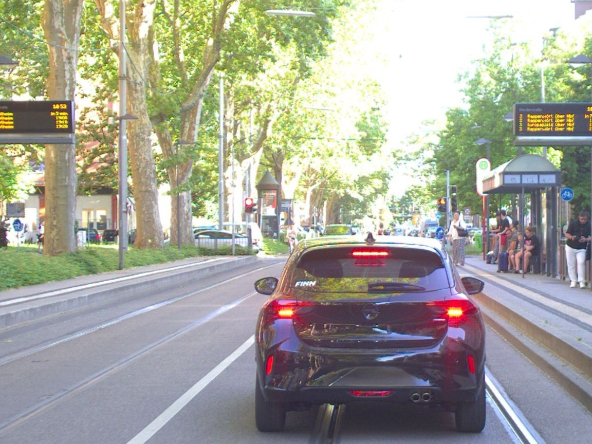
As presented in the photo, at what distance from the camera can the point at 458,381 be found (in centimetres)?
1202

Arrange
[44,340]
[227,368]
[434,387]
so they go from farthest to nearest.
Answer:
[44,340] → [227,368] → [434,387]

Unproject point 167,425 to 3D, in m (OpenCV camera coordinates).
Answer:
(-0.97, 1.53, 13.34)

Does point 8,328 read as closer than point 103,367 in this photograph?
No

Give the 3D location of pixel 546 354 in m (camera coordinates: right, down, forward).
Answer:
(2.77, 1.46, 19.40)

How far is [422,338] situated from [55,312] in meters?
15.7

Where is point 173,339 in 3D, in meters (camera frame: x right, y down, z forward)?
(-1.64, 1.56, 23.64)

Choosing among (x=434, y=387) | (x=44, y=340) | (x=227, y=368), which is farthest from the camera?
(x=44, y=340)

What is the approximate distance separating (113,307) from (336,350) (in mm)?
19498

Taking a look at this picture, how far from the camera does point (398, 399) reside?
39.4ft

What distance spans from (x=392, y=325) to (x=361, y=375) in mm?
433

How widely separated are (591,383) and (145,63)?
167 ft

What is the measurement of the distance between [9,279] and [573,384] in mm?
19903

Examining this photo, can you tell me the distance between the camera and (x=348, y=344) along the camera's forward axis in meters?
12.2

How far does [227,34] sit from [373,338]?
56.1 metres

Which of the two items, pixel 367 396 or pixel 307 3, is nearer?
pixel 367 396

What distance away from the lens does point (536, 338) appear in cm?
2163

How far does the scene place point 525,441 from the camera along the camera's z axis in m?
12.4

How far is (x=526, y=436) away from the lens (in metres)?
12.8

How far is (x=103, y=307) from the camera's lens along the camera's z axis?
100ft

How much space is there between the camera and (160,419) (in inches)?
542

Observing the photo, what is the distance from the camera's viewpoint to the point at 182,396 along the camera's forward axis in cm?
1561

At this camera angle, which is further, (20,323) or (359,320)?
(20,323)
